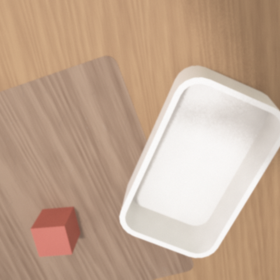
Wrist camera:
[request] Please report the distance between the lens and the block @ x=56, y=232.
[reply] 49.9 centimetres
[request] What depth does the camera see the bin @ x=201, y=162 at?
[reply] 48.7 centimetres
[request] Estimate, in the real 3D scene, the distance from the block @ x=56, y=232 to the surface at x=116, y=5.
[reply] 30.2 centimetres
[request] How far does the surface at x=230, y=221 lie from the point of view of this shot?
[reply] 44.8 centimetres
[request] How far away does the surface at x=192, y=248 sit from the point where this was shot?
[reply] 47.9 centimetres
